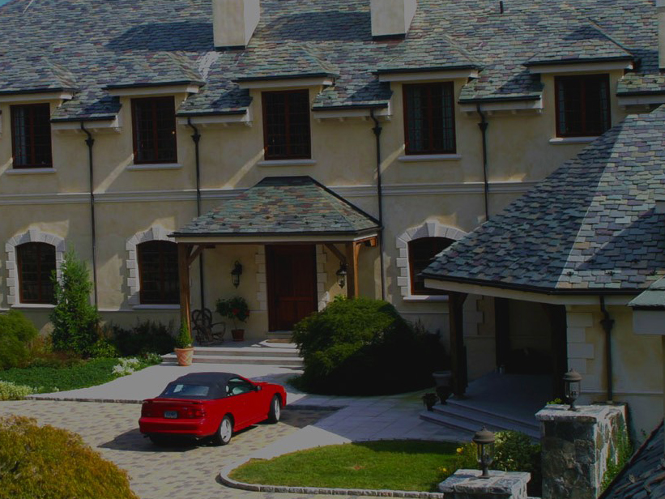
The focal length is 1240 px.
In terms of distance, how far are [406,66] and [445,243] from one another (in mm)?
4569

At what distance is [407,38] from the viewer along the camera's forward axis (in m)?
33.2

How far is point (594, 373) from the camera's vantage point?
22194 millimetres

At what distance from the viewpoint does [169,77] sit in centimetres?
3292

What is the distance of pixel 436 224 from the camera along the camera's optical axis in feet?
104

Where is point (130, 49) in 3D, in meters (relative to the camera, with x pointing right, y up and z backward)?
(-5.85, 5.80, -35.42)

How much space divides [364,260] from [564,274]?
10.3 metres

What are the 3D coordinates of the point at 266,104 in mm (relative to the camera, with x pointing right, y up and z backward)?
(-1730, 3827, -32751)

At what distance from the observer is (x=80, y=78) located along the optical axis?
1364 inches

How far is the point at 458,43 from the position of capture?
106 ft

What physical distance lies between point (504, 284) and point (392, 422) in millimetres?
3722

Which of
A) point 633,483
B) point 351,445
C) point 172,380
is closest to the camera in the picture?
point 633,483

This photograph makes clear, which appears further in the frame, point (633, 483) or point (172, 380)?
point (172, 380)

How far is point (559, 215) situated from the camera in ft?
81.0

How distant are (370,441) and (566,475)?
5760 mm

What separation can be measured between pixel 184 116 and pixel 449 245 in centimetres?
770

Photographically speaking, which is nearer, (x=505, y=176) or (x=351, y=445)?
(x=351, y=445)

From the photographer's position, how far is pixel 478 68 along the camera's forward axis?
31190 mm

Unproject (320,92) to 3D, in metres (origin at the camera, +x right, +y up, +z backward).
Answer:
(-0.31, 4.07, -32.23)

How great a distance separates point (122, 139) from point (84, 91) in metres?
1.95

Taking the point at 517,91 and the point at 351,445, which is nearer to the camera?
the point at 351,445

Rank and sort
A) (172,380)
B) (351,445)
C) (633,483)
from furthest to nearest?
(172,380) → (351,445) → (633,483)

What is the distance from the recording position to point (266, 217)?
103 ft
